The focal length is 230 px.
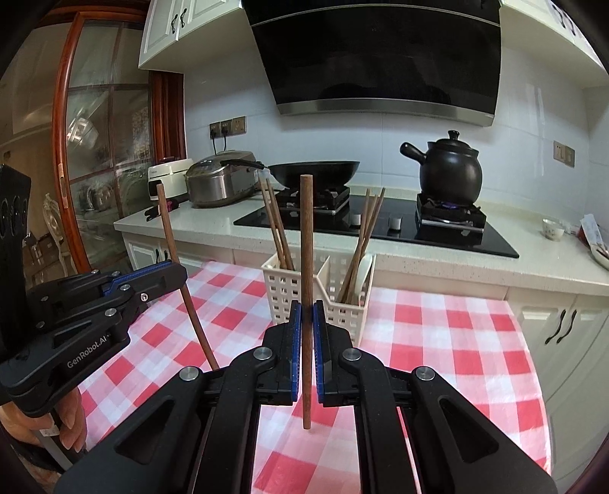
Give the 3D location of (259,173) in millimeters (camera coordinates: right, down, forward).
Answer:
(-238, -399, 1139)

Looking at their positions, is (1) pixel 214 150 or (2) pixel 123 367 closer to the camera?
(2) pixel 123 367

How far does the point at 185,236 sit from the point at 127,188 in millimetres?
868

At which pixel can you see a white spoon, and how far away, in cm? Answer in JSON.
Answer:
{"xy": [364, 266], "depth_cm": 33.6}

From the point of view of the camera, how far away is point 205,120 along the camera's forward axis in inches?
44.61

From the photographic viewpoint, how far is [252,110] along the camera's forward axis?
1021 millimetres

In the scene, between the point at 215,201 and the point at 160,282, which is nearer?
the point at 160,282

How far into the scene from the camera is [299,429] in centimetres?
23.2

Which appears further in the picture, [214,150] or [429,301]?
[214,150]

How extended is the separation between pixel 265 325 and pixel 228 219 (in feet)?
1.421

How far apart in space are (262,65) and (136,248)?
3.574 ft

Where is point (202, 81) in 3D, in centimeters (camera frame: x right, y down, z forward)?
(-62.1, -101.4, 103.2)

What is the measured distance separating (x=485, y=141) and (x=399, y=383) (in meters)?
1.100

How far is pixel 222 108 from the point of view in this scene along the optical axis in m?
1.069

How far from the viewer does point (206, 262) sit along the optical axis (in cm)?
71.4

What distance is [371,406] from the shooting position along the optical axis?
5.2 centimetres

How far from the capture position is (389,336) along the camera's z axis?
1.228 feet

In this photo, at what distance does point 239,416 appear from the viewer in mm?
47

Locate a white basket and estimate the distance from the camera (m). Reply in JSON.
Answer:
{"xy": [343, 308], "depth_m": 0.299}
